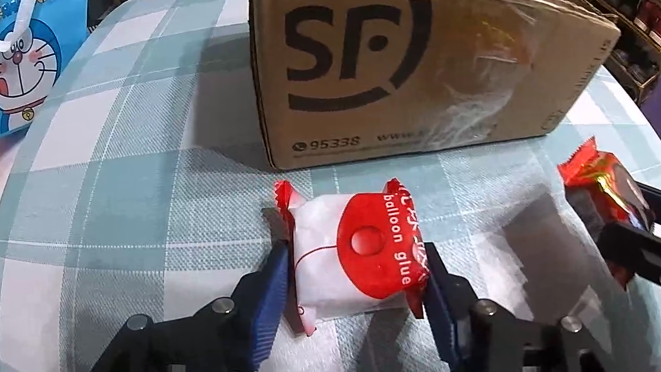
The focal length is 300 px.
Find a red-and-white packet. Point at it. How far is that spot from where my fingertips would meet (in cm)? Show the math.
Where the fingertips would meet: pixel (354, 249), depth ≈ 13.1 cm
Red-and-white packet: pixel (359, 253), depth ≈ 11.4 cm
Ahead = object depth - fingertip depth = 11.4 - 13.1 = -1.7 cm
Right of the fingertips ≈ 0.2 cm
Down from the fingertips ≈ -0.3 cm
Straight-line distance = sqrt(ahead^2 + right^2 + down^2) = sqrt((-1.7)^2 + 0.2^2 + (-0.3)^2) = 1.7 cm
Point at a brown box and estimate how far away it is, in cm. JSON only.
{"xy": [370, 60], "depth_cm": 11.1}
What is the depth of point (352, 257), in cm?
11.3
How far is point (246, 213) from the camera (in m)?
0.15
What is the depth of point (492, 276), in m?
0.14
